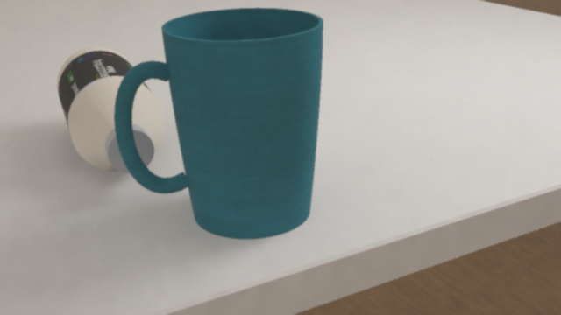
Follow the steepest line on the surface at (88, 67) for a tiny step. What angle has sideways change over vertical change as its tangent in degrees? 72°
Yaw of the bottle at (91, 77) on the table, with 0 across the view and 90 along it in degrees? 69°
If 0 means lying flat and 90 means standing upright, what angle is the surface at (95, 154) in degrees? 66°
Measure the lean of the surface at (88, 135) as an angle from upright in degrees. 8°
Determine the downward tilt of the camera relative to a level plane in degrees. 23°
